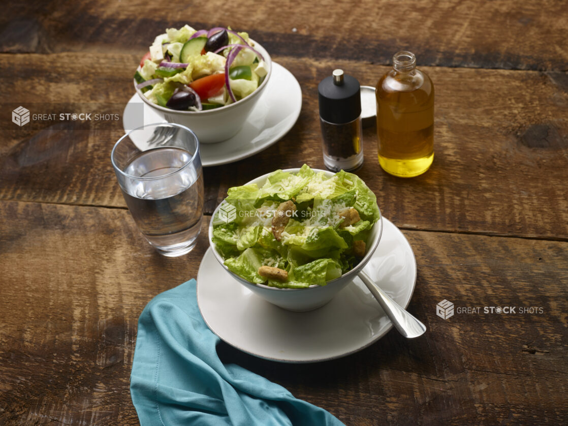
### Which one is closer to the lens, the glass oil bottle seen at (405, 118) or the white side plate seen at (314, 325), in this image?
The white side plate

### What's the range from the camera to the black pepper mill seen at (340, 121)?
Around 91.6 centimeters

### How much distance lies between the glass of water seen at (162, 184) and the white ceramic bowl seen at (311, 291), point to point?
Around 21.6 centimeters

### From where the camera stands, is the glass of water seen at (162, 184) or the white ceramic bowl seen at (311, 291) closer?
The white ceramic bowl

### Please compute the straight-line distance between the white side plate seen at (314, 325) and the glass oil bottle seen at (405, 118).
Around 25.7 centimeters

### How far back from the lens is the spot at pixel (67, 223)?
Around 93.8 centimeters

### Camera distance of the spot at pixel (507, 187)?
Around 90.8 centimeters

